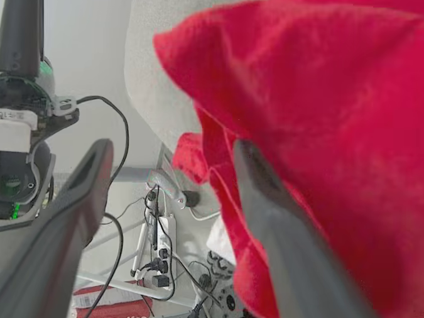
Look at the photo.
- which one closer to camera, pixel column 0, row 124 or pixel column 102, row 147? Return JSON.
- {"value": "pixel column 102, row 147"}
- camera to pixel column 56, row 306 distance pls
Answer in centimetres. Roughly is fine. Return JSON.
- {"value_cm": 6}
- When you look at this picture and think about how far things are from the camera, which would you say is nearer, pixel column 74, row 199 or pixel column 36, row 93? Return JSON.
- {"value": "pixel column 74, row 199"}
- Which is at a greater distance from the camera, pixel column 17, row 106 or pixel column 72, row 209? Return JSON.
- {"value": "pixel column 17, row 106"}
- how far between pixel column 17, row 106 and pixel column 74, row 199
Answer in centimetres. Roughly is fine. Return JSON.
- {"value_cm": 14}
